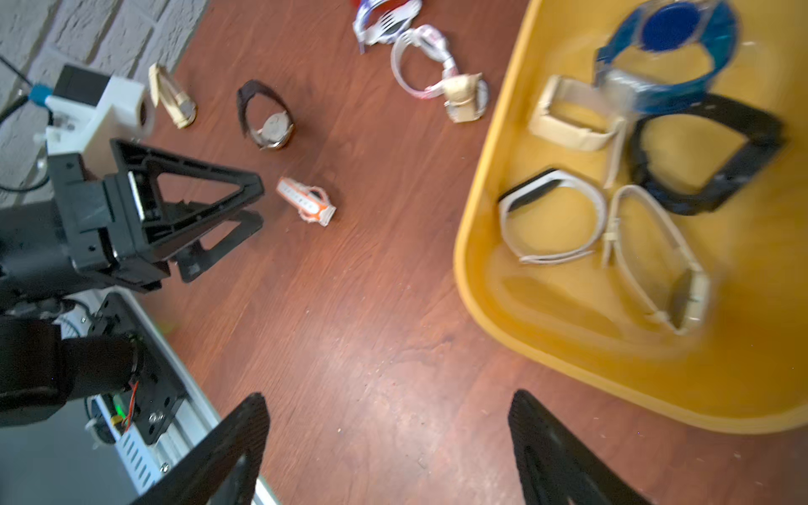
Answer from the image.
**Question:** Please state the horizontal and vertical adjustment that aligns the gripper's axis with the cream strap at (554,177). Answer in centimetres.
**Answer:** 11.4 cm to the right, 4.0 cm up.

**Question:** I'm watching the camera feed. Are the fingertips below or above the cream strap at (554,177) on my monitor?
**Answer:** Below.

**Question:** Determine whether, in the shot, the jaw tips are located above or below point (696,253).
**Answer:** Below.

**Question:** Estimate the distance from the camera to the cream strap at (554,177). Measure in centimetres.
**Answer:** 20.4 cm.

